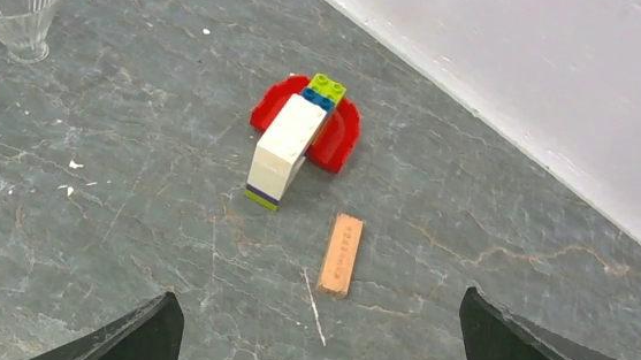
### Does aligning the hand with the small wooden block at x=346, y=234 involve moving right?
Yes

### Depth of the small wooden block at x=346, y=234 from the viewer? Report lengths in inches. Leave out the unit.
17.3

